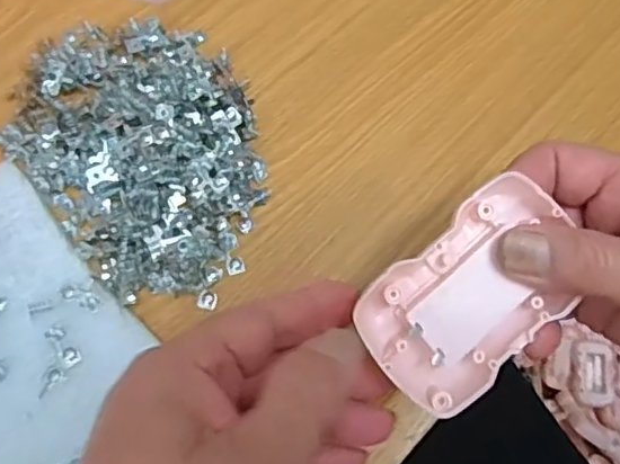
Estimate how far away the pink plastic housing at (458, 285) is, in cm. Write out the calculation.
Endpoints: (386, 376), (564, 210)
Physical size: about 9.3 cm
Size in the image = sqrt((564 - 386)^2 + (376 - 210)^2) = 243 px
Focal length: about 660 px
Distance = focal length * physical size / size in the image = 660 * 9.3 / 243 = 25.3 cm
